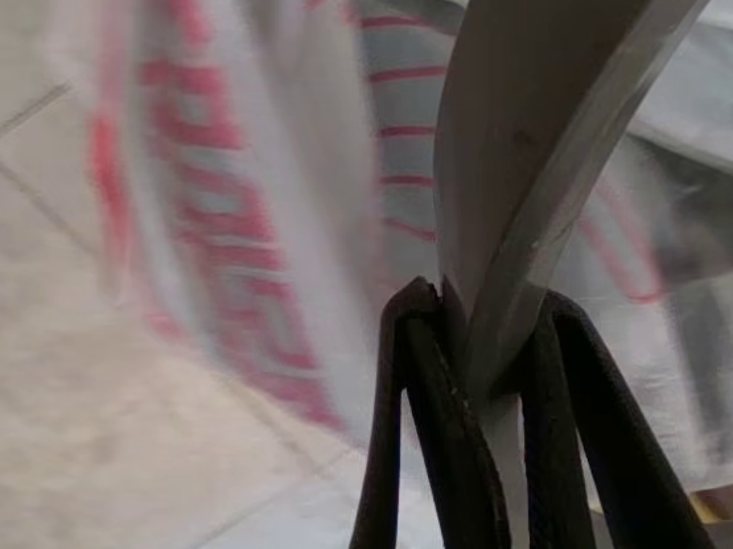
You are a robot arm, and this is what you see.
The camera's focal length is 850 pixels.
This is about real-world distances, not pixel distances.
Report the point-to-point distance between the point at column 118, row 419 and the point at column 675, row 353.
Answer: About 38.6 centimeters.
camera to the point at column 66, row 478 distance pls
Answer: I'd say 52.5 centimeters.
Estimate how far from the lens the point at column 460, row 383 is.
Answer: The camera is 11.3 centimeters from the point at column 460, row 383.
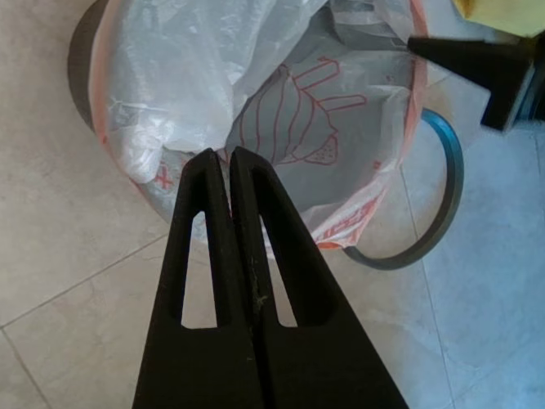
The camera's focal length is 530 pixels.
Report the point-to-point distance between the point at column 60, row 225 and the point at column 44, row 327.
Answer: About 12.9 centimeters.
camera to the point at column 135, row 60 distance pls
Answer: I'd say 30.4 centimeters.
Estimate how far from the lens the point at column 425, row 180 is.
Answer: The camera is 88.3 centimeters from the point at column 425, row 180.
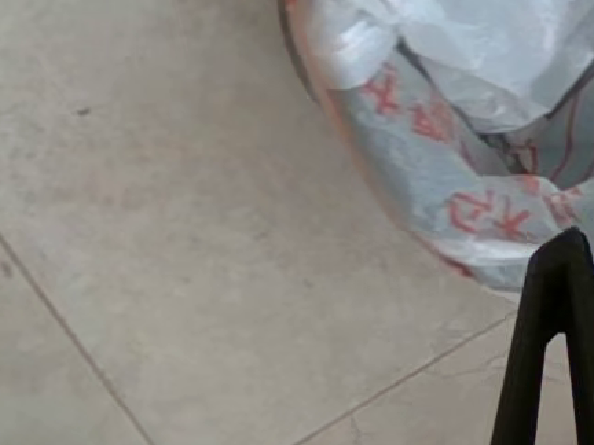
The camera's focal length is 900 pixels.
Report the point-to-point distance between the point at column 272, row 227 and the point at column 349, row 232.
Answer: About 5.0 centimeters.
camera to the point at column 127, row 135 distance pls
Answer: I'd say 57.7 centimeters.
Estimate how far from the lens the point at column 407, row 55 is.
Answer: The camera is 32.6 centimeters from the point at column 407, row 55.
